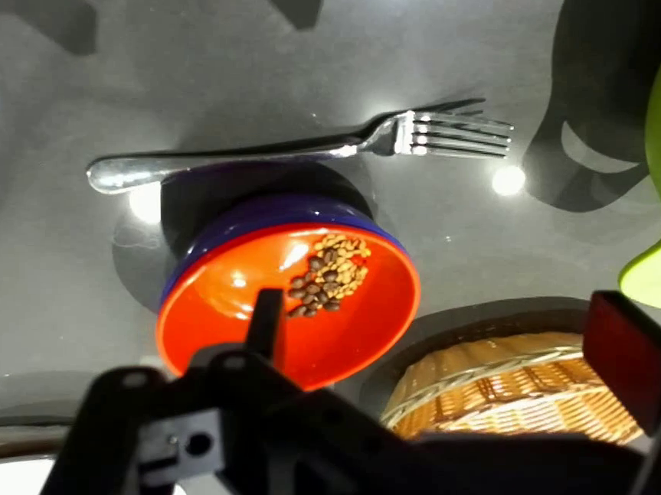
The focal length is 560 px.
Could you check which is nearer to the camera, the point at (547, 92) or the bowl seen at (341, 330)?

point at (547, 92)

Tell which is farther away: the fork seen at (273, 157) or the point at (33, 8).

fork seen at (273, 157)

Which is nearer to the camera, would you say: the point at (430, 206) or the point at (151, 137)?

point at (151, 137)

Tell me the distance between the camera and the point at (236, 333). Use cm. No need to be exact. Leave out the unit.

34

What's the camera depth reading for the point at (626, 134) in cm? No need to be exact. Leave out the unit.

32

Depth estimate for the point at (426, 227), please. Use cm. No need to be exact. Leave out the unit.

34

